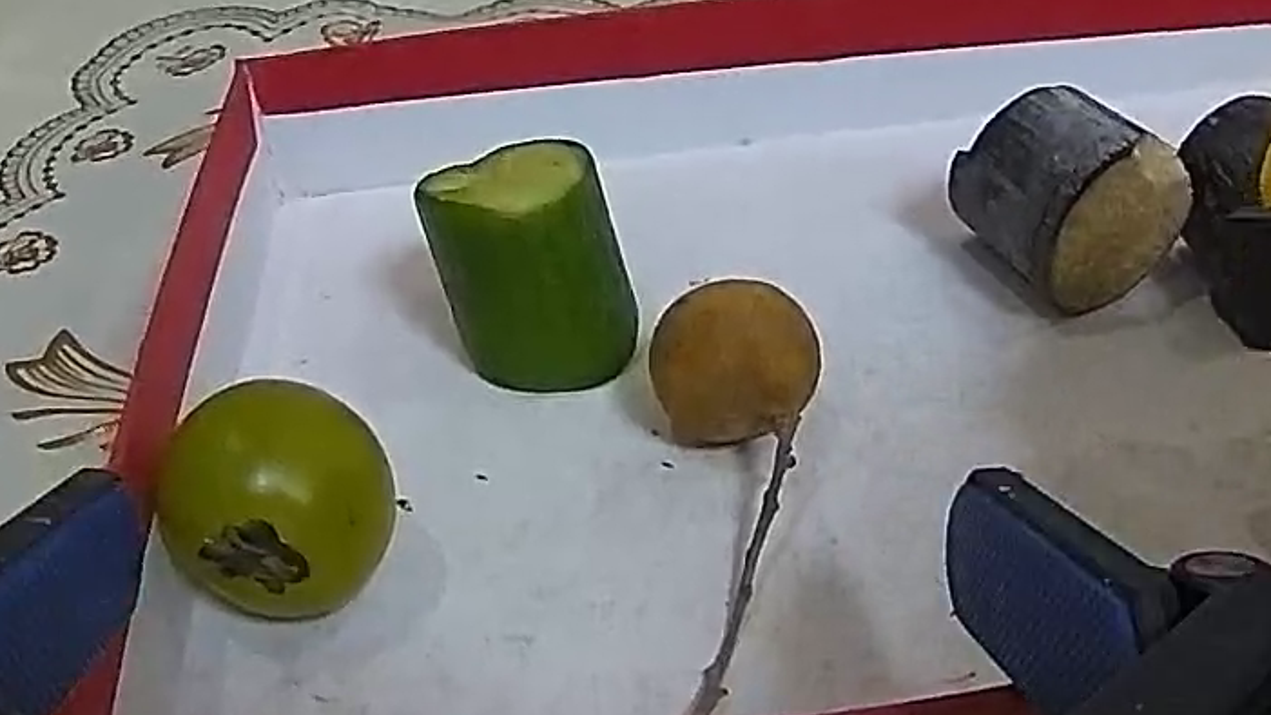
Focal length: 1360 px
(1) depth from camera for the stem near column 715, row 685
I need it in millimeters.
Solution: Around 177 mm.
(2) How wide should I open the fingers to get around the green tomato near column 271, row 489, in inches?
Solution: Around 1.3 in.
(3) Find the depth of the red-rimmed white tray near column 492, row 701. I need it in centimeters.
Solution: Around 17.8 cm.
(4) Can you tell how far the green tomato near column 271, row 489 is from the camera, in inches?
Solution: Around 7.0 in.
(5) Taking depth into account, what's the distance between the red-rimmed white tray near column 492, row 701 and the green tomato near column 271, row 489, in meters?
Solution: Around 0.043 m.
